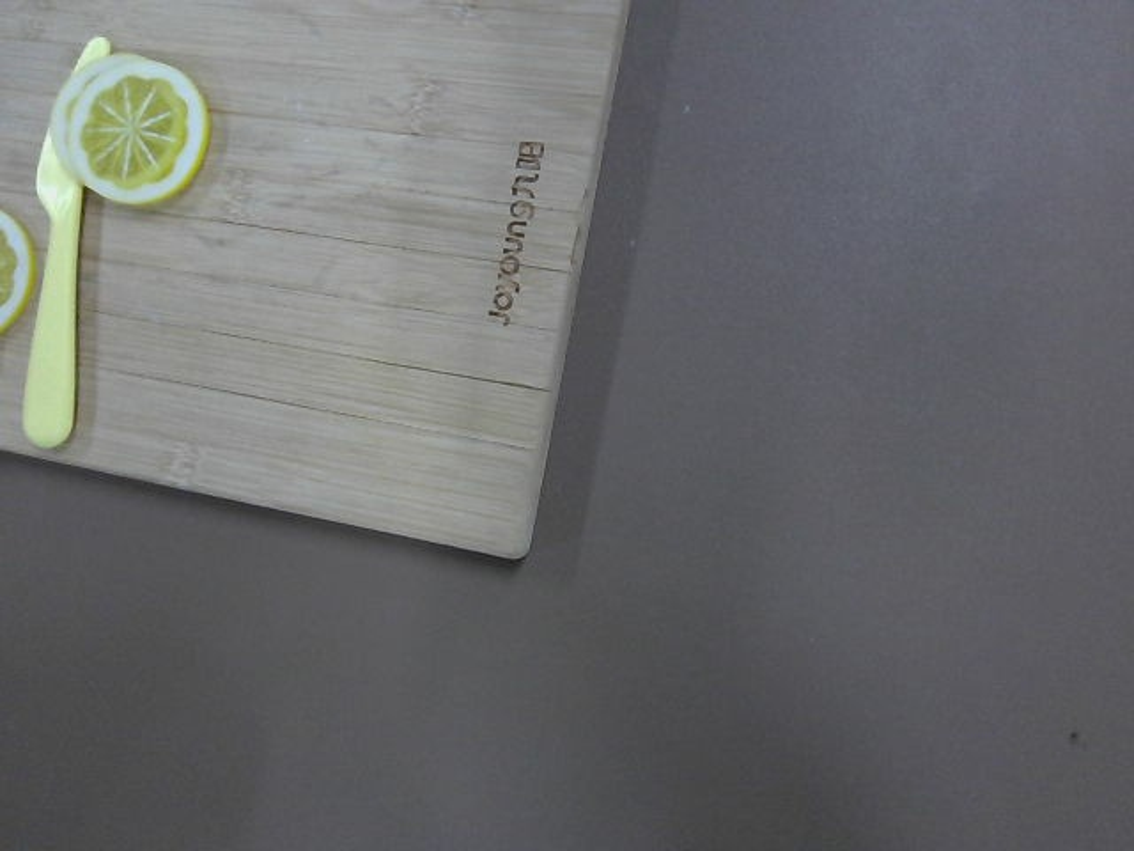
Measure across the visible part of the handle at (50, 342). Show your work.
Physical size ≈ 9.5 cm
Endpoints: (48, 447), (54, 219)
Apparent size = √((54 - 48)² + (447 - 219)²) = 228 px
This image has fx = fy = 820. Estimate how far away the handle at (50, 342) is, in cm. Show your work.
Depth = focal length · physical size / apparent size = 820 · 9.5 / 228 = 34.2 cm
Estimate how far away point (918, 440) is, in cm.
29.3
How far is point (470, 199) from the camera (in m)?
0.31
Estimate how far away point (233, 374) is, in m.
0.33
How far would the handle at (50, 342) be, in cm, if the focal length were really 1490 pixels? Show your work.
Depth = focal length · physical size / apparent size = 1490 · 9.5 / 228 = 62.1 cm
